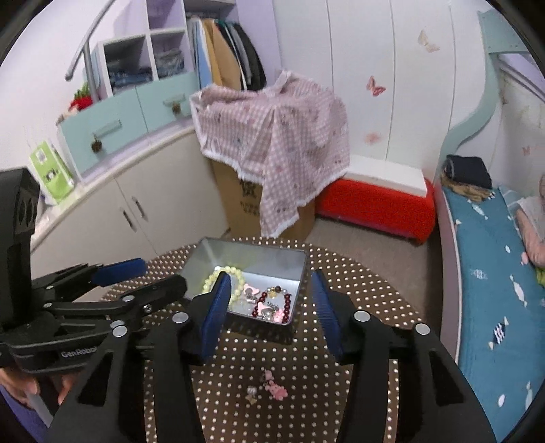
point [408, 125]/point [247, 393] closer to camera - Point [247, 393].
lens-to-point [205, 393] distance - 18.0 cm.
camera range to point [180, 107] - 88.0 cm.
viewer distance to point [327, 217] - 145.9 cm.
distance from camera to point [422, 326] - 6.2 cm.
